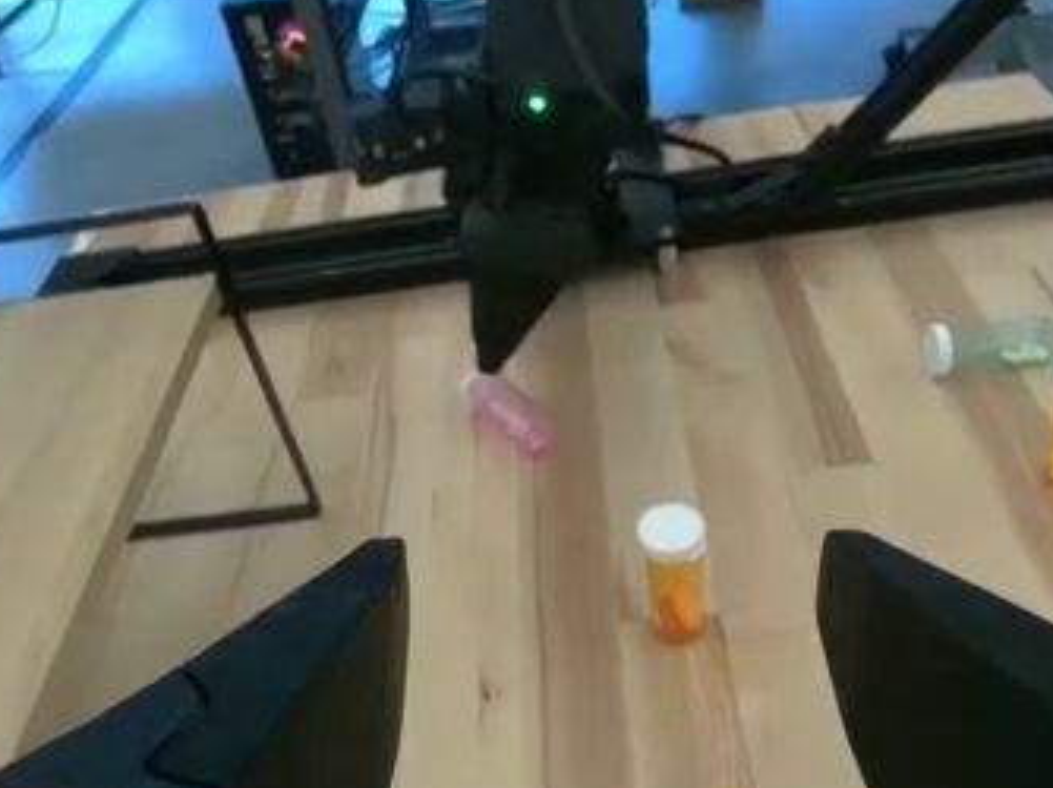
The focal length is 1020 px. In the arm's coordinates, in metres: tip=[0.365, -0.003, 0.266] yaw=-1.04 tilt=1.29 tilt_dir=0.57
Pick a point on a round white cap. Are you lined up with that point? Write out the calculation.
Round white cap: at (673, 521)
Going straight down, the gripper lands: below the picture
Error right in the picture ≈ 0.023 m
Error up in the picture ≈ 0.224 m
Picture right, in the arm's axes = (cos(yaw), sin(yaw)) = (cos(-1.04), sin(-1.04)) = (0.506, -0.862)
Picture up, in the arm's axes = (-sin(yaw), cos(yaw)) = (0.862, 0.506)
Move = error right × picture right + error up × picture up = 0.023 × (0.506, -0.862) + 0.224 × (0.862, 0.506) = (0.205, 0.094) m
Target = tip + move = (0.365, -0.003) + (0.205, 0.094) = (0.570, 0.091) m
Distance to move = √(0.205² + 0.094²) = 0.226 m
Lined up (within 0.02 m)? 0.226 ≥ 0.02, so no
